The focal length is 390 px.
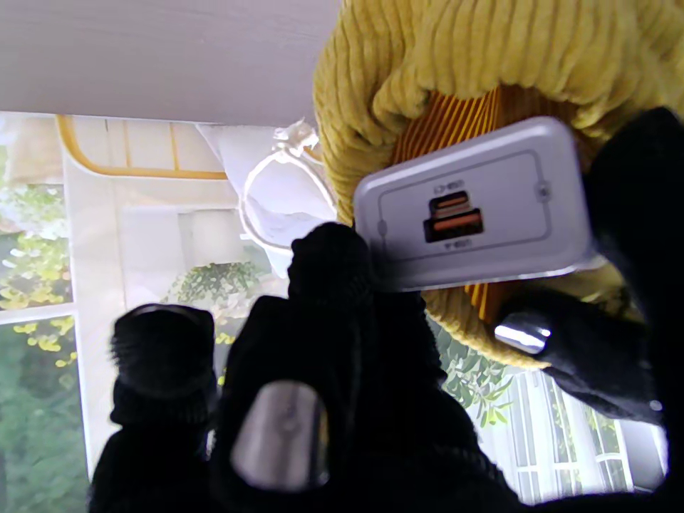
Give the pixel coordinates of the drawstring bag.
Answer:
(521, 65)

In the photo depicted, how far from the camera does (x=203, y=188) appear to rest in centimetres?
47.6

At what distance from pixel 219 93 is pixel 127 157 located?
0.134m

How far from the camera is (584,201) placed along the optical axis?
74mm

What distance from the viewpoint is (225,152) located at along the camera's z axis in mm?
501

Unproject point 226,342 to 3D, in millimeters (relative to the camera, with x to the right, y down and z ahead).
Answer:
(-140, 103, 459)

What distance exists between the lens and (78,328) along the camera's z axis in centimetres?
36.9

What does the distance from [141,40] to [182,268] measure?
238 millimetres

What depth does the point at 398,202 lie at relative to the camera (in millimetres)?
94

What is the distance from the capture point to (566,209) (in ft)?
0.242

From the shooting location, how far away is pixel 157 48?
32.3 centimetres

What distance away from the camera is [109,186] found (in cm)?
41.5

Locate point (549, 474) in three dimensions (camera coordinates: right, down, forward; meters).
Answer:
(0.428, 0.452, 0.845)

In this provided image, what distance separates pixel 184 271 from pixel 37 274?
14.4cm

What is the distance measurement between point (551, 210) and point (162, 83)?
402 millimetres

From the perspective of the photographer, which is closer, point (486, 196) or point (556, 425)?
point (486, 196)

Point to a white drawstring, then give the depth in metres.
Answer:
(280,177), 0.539 metres

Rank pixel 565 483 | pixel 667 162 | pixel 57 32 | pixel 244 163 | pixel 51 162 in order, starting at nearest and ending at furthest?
pixel 667 162 < pixel 57 32 < pixel 51 162 < pixel 244 163 < pixel 565 483

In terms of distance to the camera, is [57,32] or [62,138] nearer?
[57,32]
